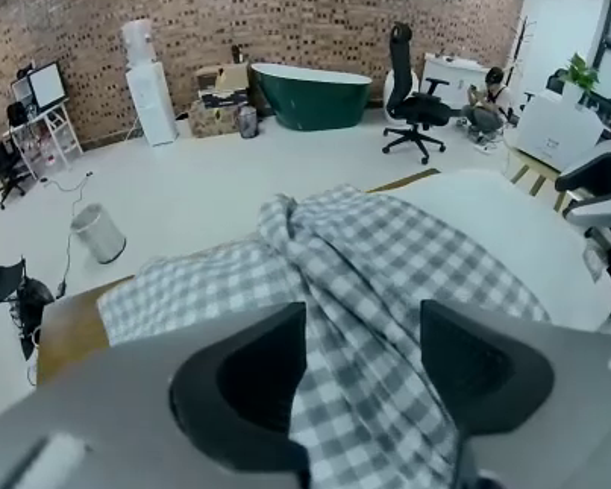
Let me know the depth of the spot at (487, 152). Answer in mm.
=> 1846 mm
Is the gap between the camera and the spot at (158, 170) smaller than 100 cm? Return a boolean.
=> False
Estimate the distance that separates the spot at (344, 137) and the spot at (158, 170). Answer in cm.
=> 176.3 cm
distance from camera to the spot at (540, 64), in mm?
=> 1543 mm
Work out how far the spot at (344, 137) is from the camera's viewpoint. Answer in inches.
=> 82.1 in
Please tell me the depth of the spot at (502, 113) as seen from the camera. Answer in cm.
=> 178.0 cm
